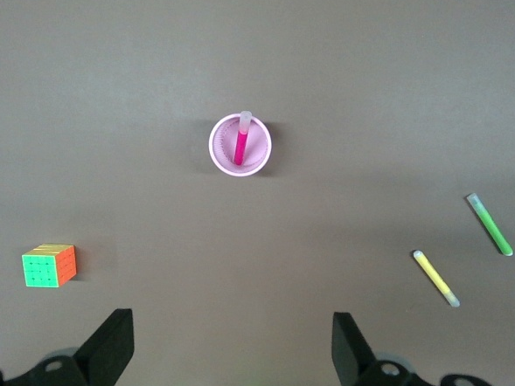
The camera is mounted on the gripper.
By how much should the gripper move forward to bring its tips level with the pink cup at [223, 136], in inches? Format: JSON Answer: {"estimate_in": 15.3}
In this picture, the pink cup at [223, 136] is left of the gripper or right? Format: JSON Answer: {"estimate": "left"}
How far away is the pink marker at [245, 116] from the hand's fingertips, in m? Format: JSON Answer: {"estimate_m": 0.354}
